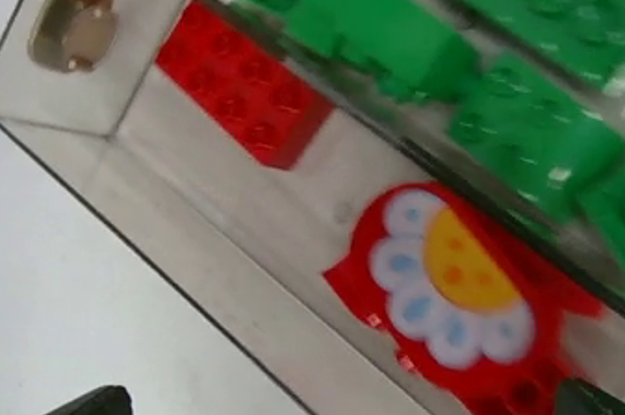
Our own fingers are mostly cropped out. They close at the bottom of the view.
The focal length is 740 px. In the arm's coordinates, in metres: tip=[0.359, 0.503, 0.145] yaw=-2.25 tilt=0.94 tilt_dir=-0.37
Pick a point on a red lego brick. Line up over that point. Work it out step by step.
Red lego brick: at (242, 86)
Going straight down, the gripper lands at: (452, 368)
Error right in the picture ≈ -0.081 m
Error up in the picture ≈ 0.098 m
Picture right, in the arm's axes = (cos(yaw), sin(yaw)) = (cos(-2.25), sin(-2.25)) = (-0.628, -0.778)
Picture up, in the arm's axes = (-sin(yaw), cos(yaw)) = (0.778, -0.628)
Move = error right × picture right + error up × picture up = -0.081 × (-0.628, -0.778) + 0.098 × (0.778, -0.628) = (0.127, 0.001) m
Target = tip + move = (0.359, 0.503) + (0.127, 0.001) = (0.486, 0.504) m
Distance to move = √(0.127² + 0.001²) = 0.127 m
Lined up already (within 0.02 m)? 0.127 ≥ 0.02, so no
